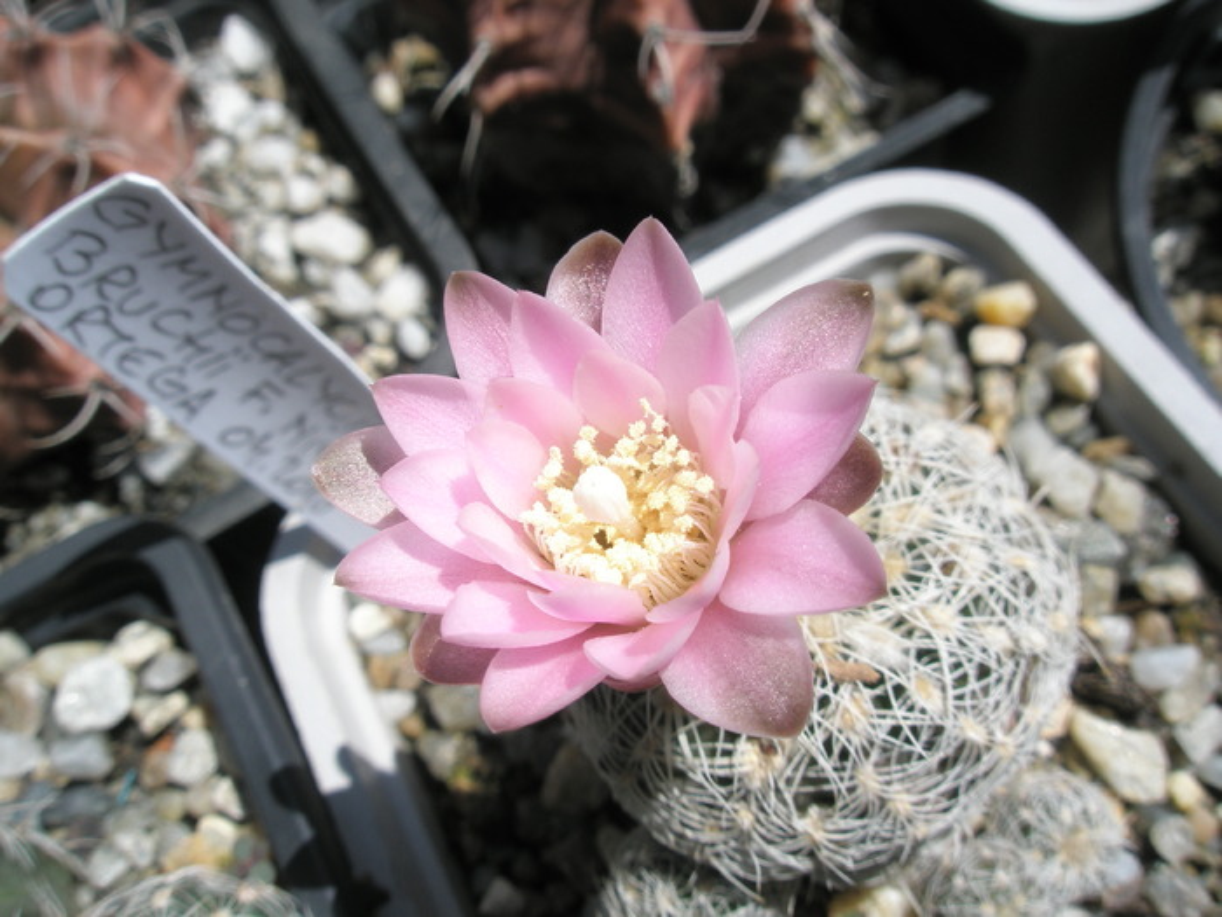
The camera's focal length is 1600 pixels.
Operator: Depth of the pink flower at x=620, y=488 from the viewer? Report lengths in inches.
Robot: 4.7in.
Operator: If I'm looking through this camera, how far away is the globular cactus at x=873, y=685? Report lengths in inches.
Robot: 4.9in.
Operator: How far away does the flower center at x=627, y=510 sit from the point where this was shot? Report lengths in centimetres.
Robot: 12.1cm.
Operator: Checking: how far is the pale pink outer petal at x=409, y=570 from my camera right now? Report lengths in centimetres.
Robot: 11.2cm.
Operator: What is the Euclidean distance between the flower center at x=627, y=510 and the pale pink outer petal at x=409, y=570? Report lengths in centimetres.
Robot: 1.8cm.
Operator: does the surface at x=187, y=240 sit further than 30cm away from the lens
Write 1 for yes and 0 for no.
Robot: 0
